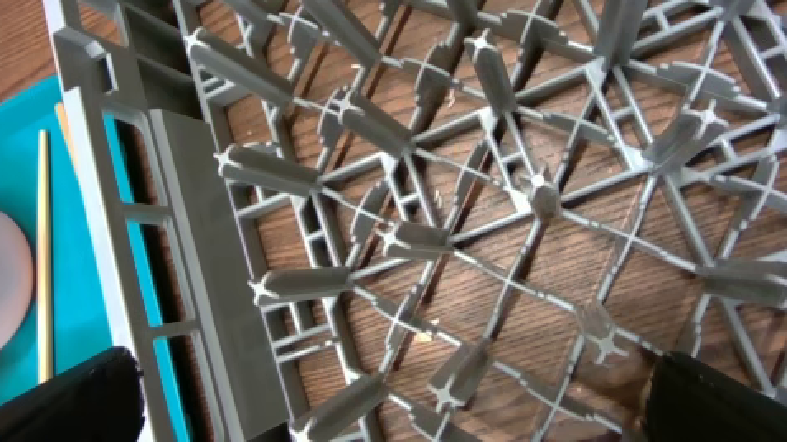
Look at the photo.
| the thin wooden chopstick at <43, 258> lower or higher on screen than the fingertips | higher |
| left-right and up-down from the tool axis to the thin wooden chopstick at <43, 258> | 22.0cm left, 11.0cm down |
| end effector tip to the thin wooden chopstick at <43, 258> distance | 32.3cm |
